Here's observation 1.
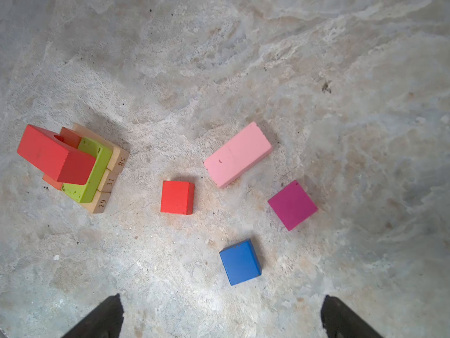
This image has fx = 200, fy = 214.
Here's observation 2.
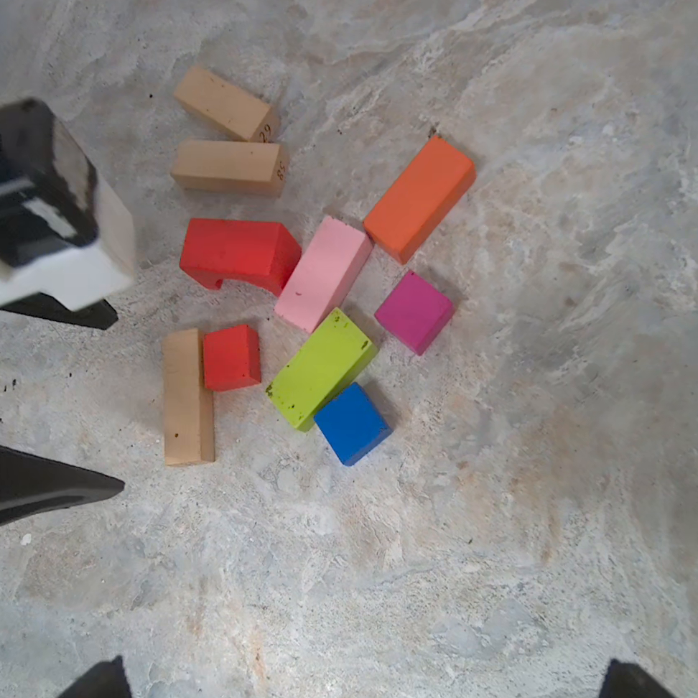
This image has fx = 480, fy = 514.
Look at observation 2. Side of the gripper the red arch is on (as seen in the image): left
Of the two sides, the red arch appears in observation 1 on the left.
